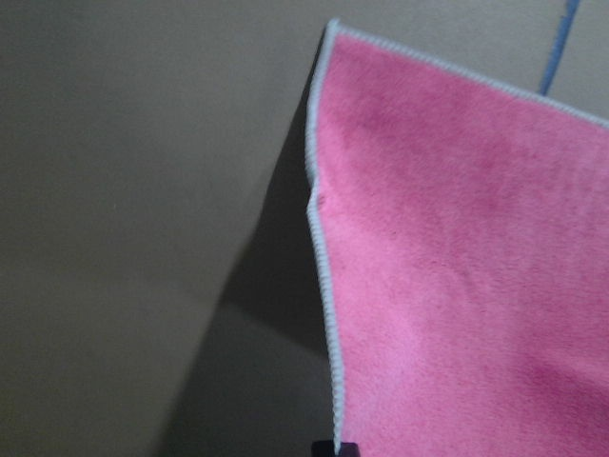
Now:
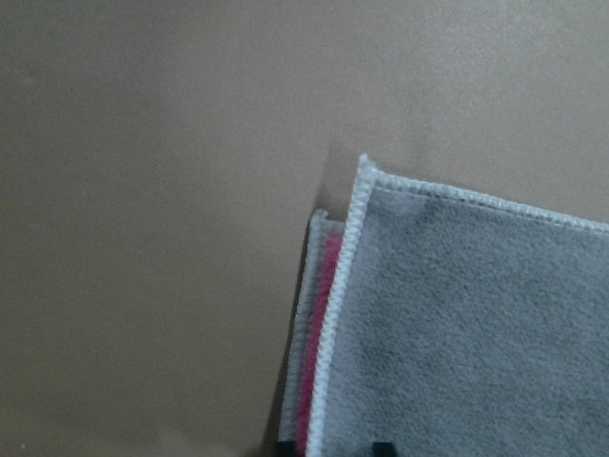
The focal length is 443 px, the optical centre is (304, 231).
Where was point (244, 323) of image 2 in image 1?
[252, 143]
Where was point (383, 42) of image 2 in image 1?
out of view
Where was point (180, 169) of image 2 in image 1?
[214, 40]
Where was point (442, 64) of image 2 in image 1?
out of view
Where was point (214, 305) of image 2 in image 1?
[234, 130]
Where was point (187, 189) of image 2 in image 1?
[219, 54]
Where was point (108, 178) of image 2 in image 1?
[168, 42]
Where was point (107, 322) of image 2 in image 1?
[166, 135]
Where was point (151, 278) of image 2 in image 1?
[194, 109]
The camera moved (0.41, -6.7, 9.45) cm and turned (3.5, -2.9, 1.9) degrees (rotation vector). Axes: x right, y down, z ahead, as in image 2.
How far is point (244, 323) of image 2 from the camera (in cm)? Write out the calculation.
Same point in image 1: (252, 143)
Lens distortion: small
Corrected for the turn = (252, 143) rotated by (-3.5, 2.9, -1.9) degrees = (273, 173)
Shift in y = 173 - 323 = -150 px
Pixels from centre = 173 - 231 = -58 px
Depth = (focal length * move down - pixels from centre * move ahead) / shift = (443 * (-6.7) - (-58) * 9.45) / (-150) = (-2968.1 - (-548.1)) / (-150) = -2420 / (-150) = 16.1 cm
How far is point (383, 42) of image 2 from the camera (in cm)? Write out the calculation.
Same point in image 1: out of view, so can't triangulate
Estimated depth ~ 17.2 cm
